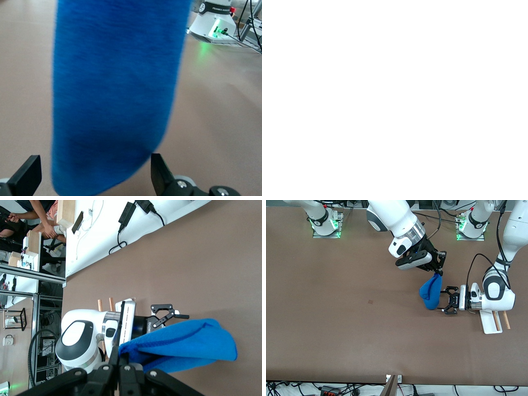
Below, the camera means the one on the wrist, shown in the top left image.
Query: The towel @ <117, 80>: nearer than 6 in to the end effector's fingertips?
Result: Yes
